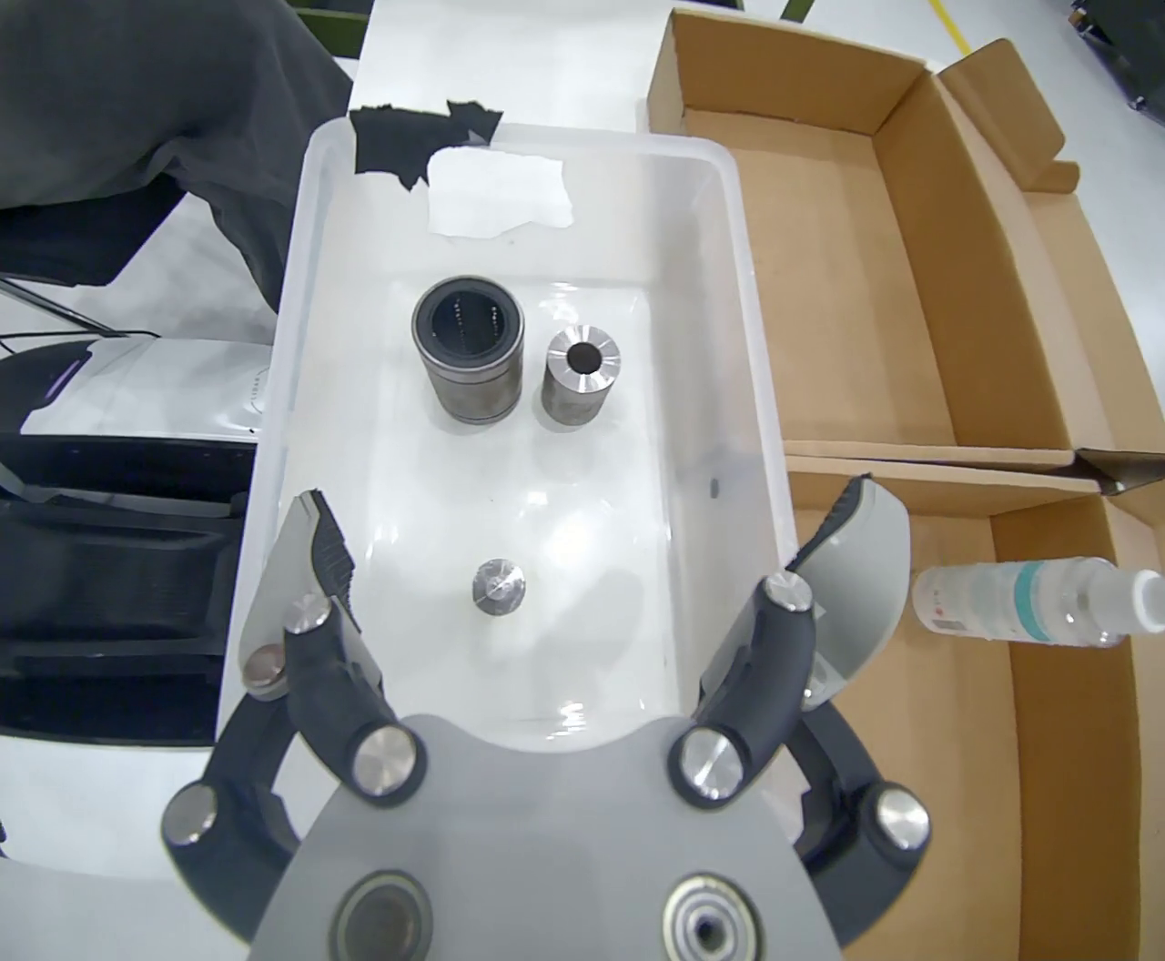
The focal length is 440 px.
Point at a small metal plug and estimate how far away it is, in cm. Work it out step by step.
Pixel: (496, 585)
Edges: (498, 559), (498, 616)
Span in the image = 616 − 559 = 57 px
Actual span ≈ 2.5 cm
Distance = focal length × actual span / span in the image = 440 × 2.5 / 57 = 19.3 cm
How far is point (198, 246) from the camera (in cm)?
87.9
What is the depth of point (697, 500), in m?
0.232
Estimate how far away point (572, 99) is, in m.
0.340
